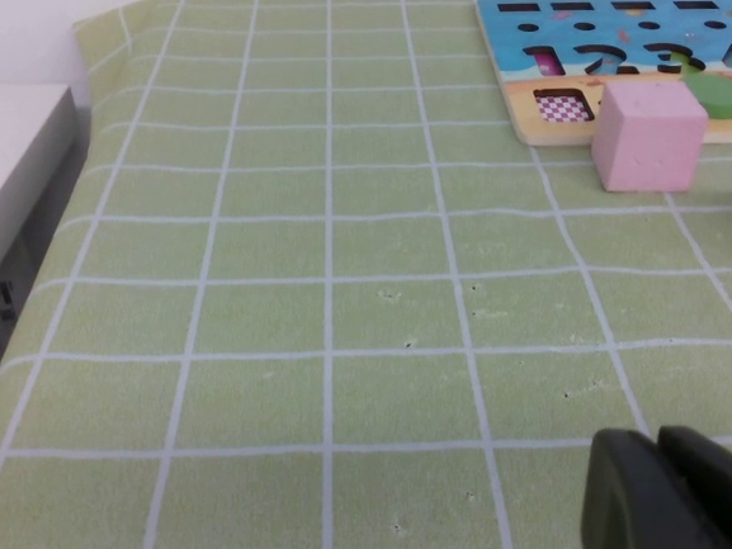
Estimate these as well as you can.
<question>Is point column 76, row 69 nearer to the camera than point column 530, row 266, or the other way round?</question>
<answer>Point column 530, row 266</answer>
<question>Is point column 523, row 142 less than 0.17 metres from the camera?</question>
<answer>No</answer>
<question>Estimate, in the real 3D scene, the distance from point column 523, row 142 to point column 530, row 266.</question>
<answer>Around 0.100 metres</answer>
